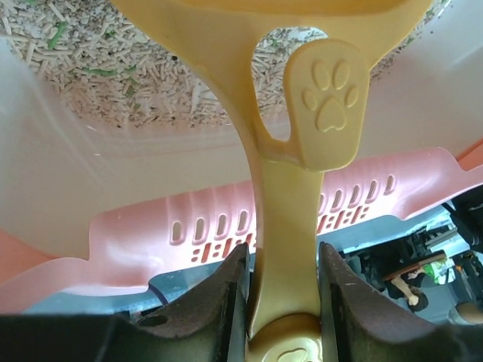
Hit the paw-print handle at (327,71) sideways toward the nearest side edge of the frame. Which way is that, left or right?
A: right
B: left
A: right
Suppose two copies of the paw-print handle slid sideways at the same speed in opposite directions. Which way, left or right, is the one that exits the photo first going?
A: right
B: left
A: right
